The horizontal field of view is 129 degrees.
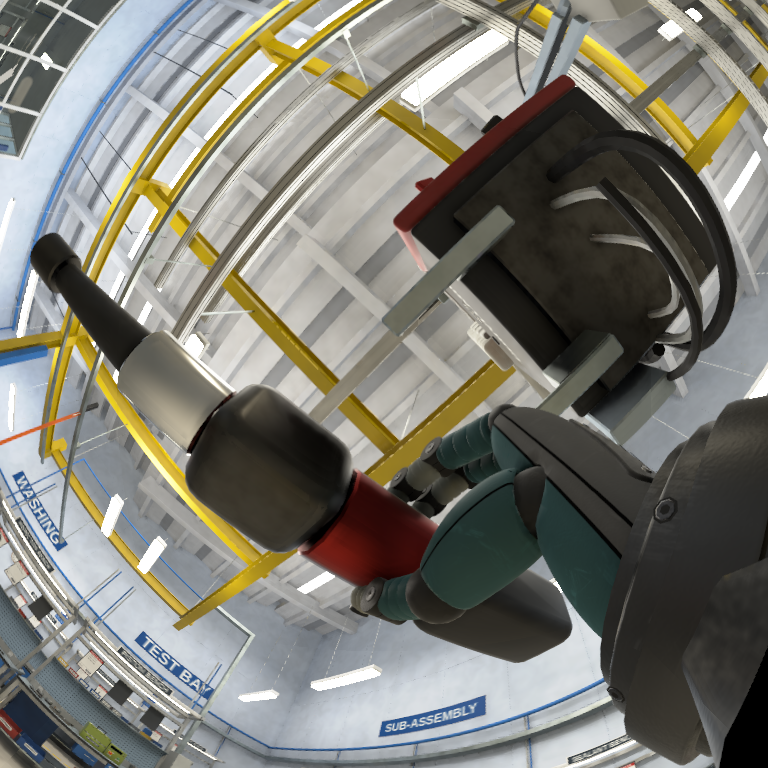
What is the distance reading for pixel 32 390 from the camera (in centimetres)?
603.0

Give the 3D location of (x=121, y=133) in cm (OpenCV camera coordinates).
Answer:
(-666.5, -636.1, 509.8)

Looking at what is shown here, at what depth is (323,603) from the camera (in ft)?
23.846

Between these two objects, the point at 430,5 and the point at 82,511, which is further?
the point at 82,511

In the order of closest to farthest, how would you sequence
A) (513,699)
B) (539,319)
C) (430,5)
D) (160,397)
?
(160,397)
(539,319)
(430,5)
(513,699)

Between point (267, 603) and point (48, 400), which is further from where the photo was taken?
point (267, 603)

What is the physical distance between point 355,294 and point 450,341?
166.2 cm

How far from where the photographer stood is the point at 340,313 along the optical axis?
17.175 ft

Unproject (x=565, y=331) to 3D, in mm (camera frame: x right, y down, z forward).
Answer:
(177, -51, 298)

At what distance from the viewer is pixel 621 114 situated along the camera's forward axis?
111.7cm

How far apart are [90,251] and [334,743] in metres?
8.968

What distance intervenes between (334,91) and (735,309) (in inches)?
377.41

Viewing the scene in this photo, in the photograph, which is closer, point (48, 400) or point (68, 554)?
point (48, 400)

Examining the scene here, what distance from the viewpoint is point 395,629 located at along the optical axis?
6.420 metres

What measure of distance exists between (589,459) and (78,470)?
1035.7cm

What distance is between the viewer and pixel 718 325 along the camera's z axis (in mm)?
183

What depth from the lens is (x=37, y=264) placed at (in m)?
0.090

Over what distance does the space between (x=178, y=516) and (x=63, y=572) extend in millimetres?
3349

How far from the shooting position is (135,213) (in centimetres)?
578.3

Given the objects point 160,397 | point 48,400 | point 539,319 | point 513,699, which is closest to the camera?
point 160,397

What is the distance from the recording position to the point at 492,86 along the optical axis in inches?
149.70

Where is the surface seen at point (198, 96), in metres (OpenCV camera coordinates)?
(-1.971, -3.055, 2.311)

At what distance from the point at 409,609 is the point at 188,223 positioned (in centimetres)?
397.6
